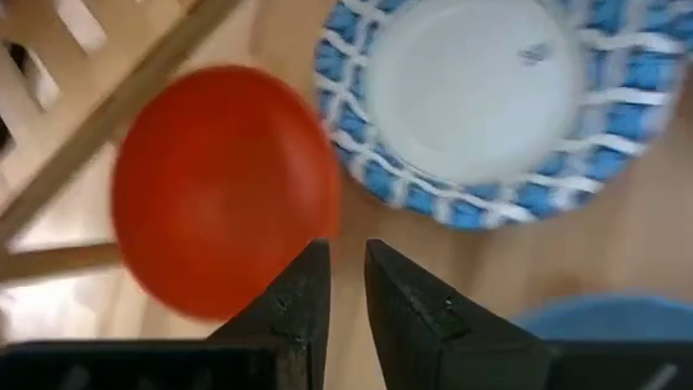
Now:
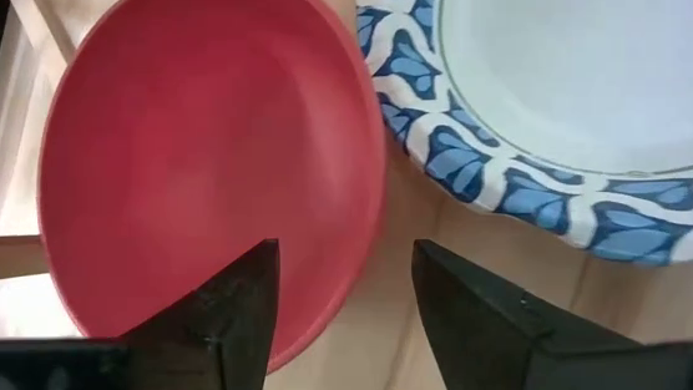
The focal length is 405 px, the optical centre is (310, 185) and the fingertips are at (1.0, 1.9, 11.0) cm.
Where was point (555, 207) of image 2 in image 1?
[432, 203]
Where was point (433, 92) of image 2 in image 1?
[365, 138]
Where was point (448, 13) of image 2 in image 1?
[373, 85]
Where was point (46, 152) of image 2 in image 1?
[115, 186]
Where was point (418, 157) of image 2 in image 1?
[358, 179]
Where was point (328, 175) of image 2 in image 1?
[303, 196]
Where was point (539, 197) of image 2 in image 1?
[424, 198]
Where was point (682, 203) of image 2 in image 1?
[490, 197]
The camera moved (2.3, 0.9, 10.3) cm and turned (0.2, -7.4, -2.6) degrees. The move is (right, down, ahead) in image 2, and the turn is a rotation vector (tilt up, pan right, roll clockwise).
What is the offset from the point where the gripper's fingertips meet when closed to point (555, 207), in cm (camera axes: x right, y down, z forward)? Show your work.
In image 1: (432, 203)
Lens distortion: small
Corrected for the turn = (432, 203) rotated by (-0.2, 7.4, 2.6) degrees = (491, 212)
Parallax in x = 491 - 555 = -64 px
Pixels from centre = 491 - 310 = 181 px
Depth = (focal length * move right - pixels from centre * move ahead) / parallax = (405 * 2.3 - 181 * 10.3) / (-64) = (931.5 - 1864.3) / (-64) = -932.8 / (-64) = 14.6 cm
Right of the camera = (x - centre x) * depth / focal length = (555 - 310) * 14.6 / 405 = 8.8 cm
Down from the camera = (y - centre y) * depth / focal length = (207 - 185) * 14.6 / 405 = 0.8 cm
From the fingertips = (right, down, depth) - fingertips = (8.8, 0.8, 14.6) - (1.0, 1.9, 11.0) = (7.8, -1.1, 3.6) cm
Between the fingers? no
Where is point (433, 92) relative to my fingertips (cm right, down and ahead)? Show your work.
In image 1: (365, 138)
Lens distortion: small
Corrected for the turn = (365, 138) rotated by (-0.2, 7.4, 2.6) degrees = (422, 142)
Parallax in y = 142 - 92 = 50 px
Pixels from centre = 142 - 185 = -43 px
Depth = (focal length * move down - pixels from centre * move ahead) / parallax = (405 * 0.9 - (-43) * 10.3) / 50 = (364.5 - (-442.9)) / 50 = 807.4 / 50 = 16.1 cm
Right of the camera = (x - centre x) * depth / focal length = (433 - 310) * 16.1 / 405 = 4.9 cm
Down from the camera = (y - centre y) * depth / focal length = (92 - 185) * 16.1 / 405 = -3.7 cm
From the fingertips = (right, down, depth) - fingertips = (4.9, -3.7, 16.1) - (1.0, 1.9, 11.0) = (3.9, -5.6, 5.1) cm
Between the fingers? no
